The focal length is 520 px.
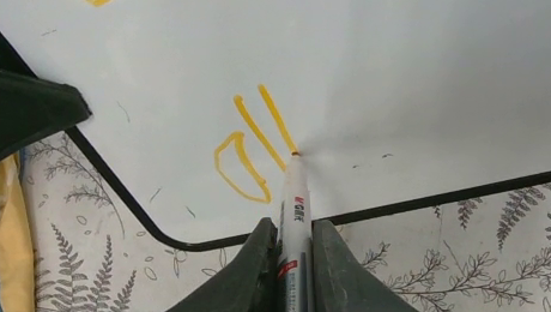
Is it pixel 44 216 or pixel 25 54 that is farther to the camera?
pixel 44 216

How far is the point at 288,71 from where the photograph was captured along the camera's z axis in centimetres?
18.6

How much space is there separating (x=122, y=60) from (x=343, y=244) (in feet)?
0.375

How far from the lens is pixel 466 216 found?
23.4cm

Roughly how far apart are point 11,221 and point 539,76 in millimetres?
295

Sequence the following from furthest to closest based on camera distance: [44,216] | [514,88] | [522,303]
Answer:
[44,216] > [522,303] > [514,88]

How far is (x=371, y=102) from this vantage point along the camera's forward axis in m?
0.190

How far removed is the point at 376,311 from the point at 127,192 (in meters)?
0.176

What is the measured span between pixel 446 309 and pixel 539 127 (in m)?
0.091

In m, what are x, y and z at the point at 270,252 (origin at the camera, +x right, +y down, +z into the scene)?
(-0.001, 0.022, 0.120)

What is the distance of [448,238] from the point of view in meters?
0.235

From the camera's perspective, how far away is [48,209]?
1.065 feet

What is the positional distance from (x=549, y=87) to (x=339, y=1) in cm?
7.9

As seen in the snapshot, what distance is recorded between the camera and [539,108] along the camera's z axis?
18.2cm

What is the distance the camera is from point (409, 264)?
23.8 cm

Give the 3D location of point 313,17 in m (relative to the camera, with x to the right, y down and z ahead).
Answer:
(0.013, -0.045, 0.171)

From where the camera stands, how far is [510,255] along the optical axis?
223 mm

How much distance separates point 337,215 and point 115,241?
0.461 feet

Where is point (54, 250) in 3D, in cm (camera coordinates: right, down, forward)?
(-13.2, 5.7, 31.5)

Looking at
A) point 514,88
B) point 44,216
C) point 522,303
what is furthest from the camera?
point 44,216

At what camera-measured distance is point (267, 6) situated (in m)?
0.171

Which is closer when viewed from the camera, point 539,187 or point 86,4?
point 86,4

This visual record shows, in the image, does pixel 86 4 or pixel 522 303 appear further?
pixel 522 303
